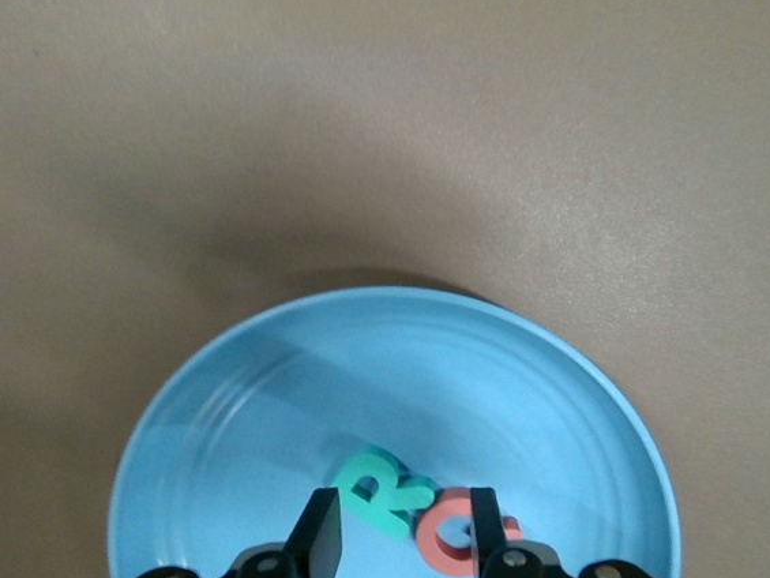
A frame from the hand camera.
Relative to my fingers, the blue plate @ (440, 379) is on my right.
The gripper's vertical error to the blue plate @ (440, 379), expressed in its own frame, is 3.6cm up.
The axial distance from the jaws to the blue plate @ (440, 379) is 2.7cm.
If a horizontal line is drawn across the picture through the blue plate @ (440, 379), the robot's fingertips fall below it.
